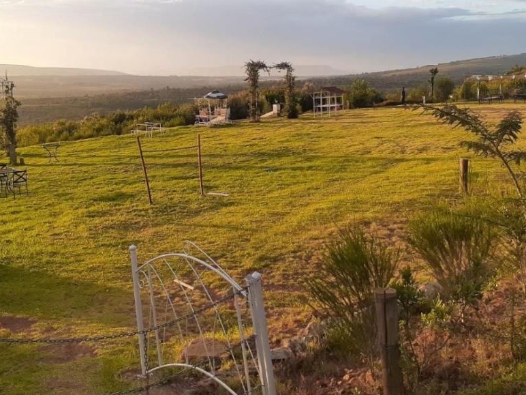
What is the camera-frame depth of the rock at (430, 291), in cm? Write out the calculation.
Edges: (419, 288), (442, 288)
Physical span across the view ≈ 22.5 cm
Span in the image = 442 - 419 = 23 px
Focal length ≈ 540 px
Depth = focal length × physical span / span in the image = 540 × 22.5 / 23 = 528.3 cm
